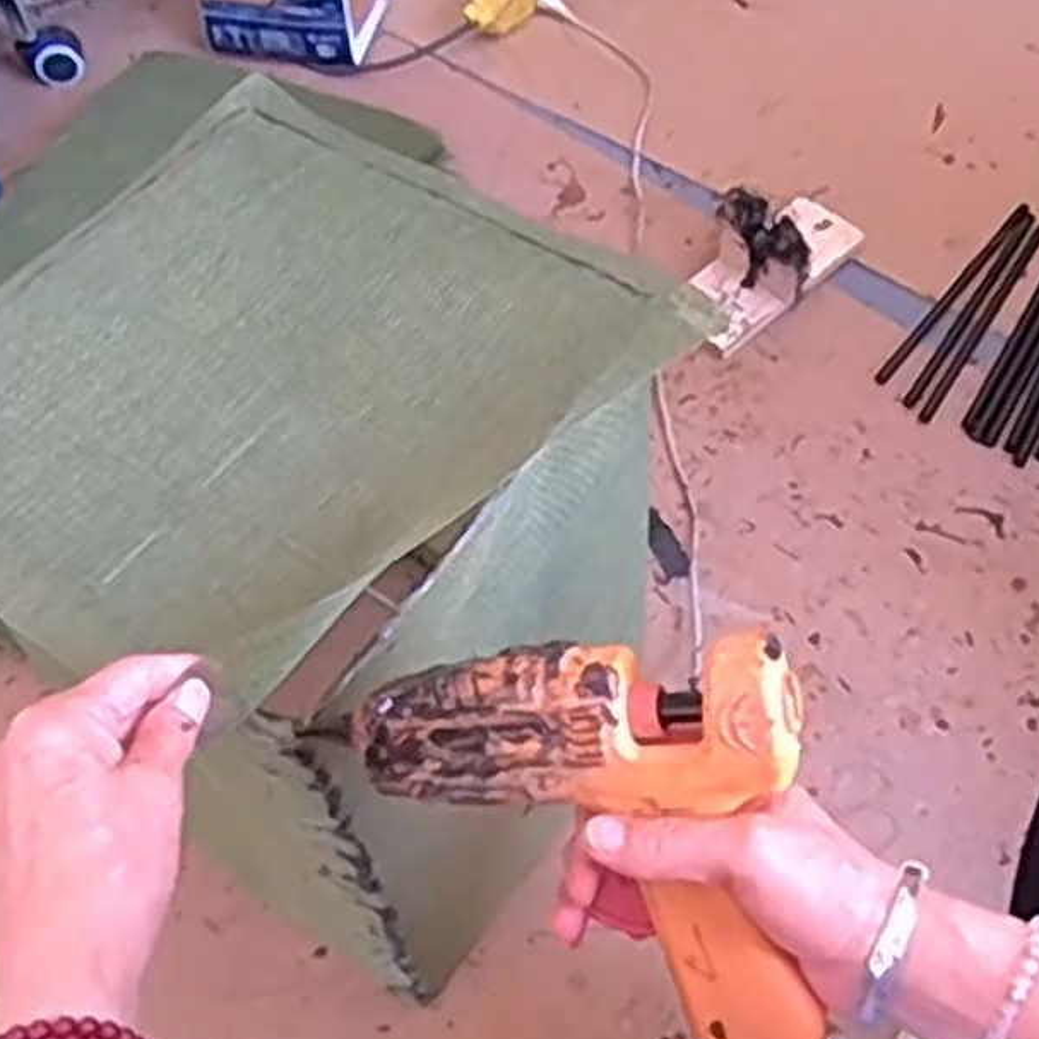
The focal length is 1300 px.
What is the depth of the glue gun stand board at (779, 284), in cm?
116.5
